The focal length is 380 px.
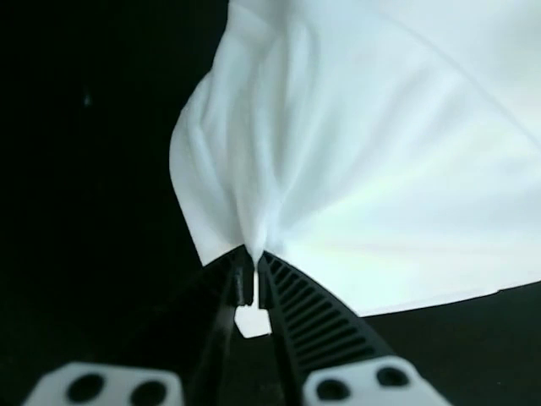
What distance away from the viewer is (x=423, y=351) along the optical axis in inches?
6.99

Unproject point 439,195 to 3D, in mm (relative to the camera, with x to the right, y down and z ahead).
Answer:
(59, -3, 140)

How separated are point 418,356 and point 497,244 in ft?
0.22

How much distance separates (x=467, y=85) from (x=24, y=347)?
216 millimetres

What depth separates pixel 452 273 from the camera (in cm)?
15.6

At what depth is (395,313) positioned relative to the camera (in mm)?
166

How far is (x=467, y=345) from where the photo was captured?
17.5 centimetres

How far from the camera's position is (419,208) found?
142 millimetres

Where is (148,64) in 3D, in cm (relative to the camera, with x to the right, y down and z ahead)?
(-4.2, -4.5, 12.4)

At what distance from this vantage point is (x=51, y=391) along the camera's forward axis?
0.235 feet

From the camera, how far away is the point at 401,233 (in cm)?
14.5

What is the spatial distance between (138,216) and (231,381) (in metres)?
0.10

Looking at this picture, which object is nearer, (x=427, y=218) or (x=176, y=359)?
(x=176, y=359)

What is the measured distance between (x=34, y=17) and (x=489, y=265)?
0.18 metres

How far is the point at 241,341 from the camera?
176mm

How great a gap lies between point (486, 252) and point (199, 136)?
119 mm

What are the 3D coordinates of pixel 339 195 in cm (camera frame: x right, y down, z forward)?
(2.1, -0.3, 13.6)

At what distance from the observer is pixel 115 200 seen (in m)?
0.14

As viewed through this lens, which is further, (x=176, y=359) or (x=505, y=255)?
(x=505, y=255)

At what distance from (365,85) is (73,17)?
9.4cm

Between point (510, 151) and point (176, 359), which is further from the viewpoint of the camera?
point (510, 151)
